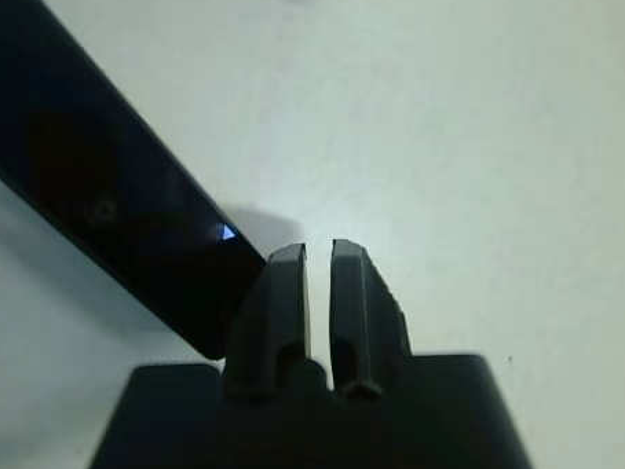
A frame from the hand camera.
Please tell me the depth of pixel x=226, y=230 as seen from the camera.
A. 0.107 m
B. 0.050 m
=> A
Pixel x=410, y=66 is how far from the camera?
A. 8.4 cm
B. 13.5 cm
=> B
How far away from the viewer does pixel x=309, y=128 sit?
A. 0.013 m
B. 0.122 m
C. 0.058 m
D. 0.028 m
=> B
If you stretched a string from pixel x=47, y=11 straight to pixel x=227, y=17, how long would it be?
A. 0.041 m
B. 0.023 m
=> A
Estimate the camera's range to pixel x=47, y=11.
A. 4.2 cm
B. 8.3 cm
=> B
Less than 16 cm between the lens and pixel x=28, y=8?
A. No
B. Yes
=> B
